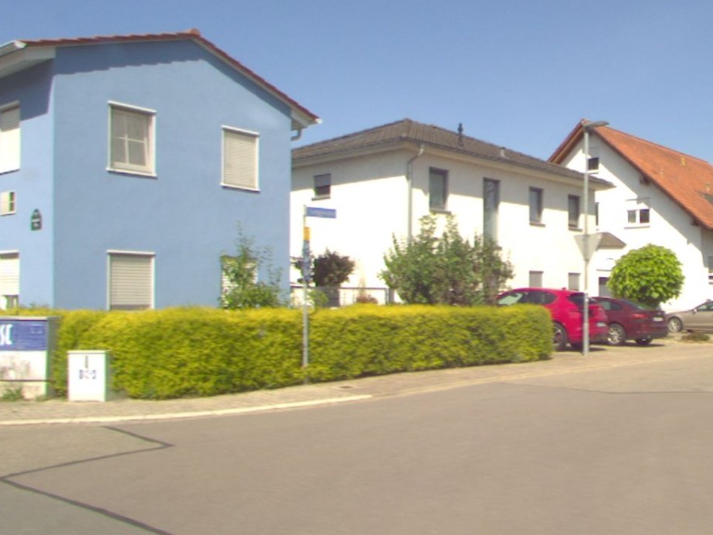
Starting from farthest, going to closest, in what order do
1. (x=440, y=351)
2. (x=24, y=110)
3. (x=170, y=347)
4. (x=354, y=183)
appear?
(x=354, y=183), (x=24, y=110), (x=440, y=351), (x=170, y=347)

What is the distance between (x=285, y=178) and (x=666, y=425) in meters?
12.1

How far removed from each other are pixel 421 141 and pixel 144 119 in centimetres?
968

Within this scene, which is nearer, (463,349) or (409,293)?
(463,349)

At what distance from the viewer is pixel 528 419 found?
8876 millimetres

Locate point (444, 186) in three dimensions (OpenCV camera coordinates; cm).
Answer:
(276, -242, 2335)

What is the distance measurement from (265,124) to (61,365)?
8487 millimetres

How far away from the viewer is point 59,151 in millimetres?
14989

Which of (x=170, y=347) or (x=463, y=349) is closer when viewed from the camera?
(x=170, y=347)

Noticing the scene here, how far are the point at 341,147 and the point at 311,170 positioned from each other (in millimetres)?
2322

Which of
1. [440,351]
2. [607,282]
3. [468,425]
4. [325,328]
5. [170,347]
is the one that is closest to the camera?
[468,425]

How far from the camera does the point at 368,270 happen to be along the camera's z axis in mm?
23108

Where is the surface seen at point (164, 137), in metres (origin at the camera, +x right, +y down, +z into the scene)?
(-3.80, -2.56, 16.40)

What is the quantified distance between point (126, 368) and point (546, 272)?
18.4 metres

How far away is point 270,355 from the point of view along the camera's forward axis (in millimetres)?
11511

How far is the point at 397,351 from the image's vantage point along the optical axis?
13.3 m

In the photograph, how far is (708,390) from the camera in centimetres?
1129

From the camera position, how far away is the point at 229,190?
1743 cm

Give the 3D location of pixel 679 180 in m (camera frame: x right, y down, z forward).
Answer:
(17.59, -4.60, 38.70)

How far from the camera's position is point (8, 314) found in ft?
46.2

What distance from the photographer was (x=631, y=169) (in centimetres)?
3551

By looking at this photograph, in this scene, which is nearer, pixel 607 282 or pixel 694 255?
pixel 607 282

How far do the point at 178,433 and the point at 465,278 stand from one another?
8.61 metres
